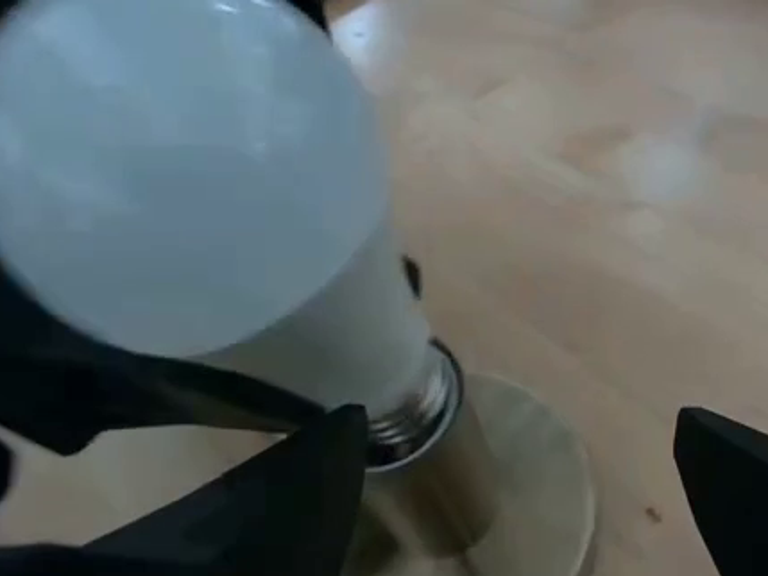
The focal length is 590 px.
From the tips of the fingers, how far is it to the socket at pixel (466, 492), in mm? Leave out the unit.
54
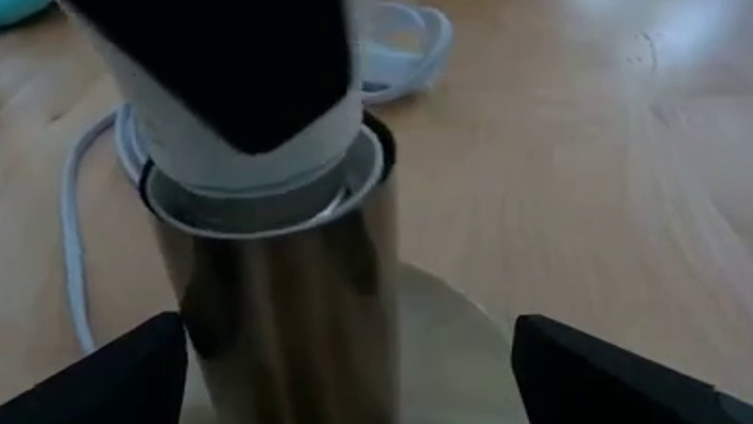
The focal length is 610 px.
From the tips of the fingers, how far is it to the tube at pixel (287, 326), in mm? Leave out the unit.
20
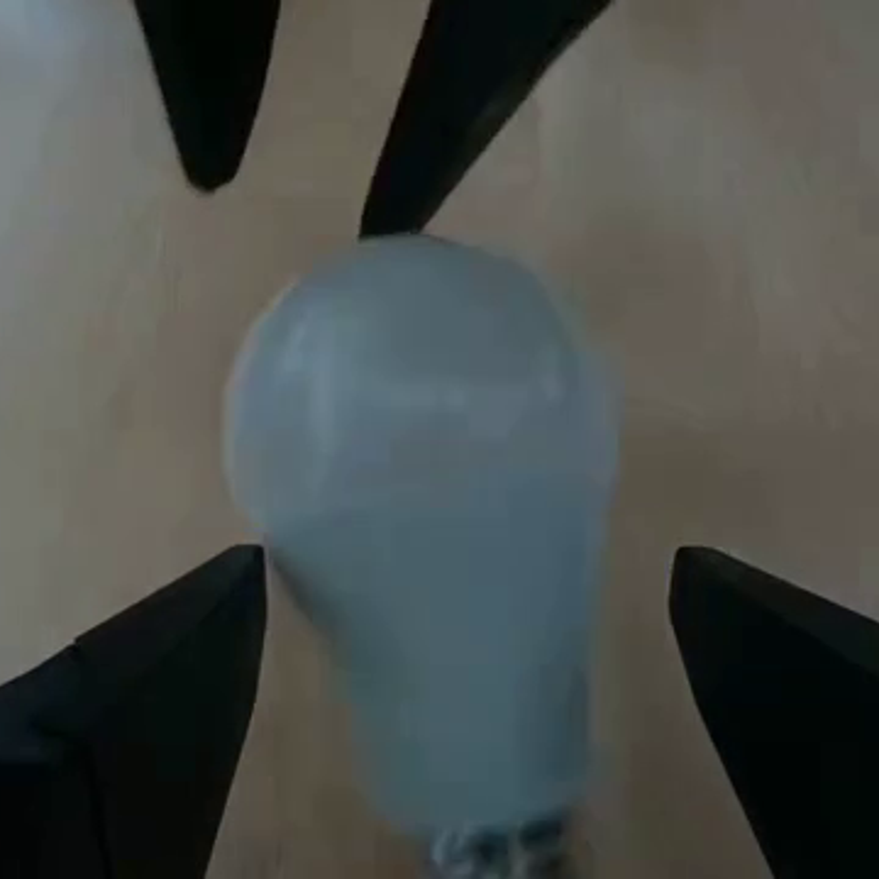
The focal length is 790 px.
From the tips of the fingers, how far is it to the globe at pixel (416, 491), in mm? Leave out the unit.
15
